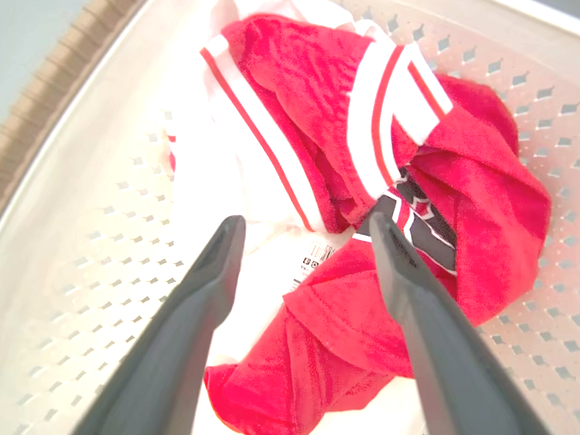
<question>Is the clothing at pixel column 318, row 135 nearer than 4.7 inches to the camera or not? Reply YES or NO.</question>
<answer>NO</answer>
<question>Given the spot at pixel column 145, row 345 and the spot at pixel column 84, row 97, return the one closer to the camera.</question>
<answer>the spot at pixel column 145, row 345</answer>
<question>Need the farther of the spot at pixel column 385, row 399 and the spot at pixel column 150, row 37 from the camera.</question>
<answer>the spot at pixel column 385, row 399</answer>
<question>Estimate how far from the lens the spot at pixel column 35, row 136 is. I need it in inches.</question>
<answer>4.7 inches</answer>
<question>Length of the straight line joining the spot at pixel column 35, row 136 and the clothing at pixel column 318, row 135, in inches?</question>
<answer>4.3 inches</answer>
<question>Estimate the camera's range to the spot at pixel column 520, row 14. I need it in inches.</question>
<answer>4.5 inches</answer>
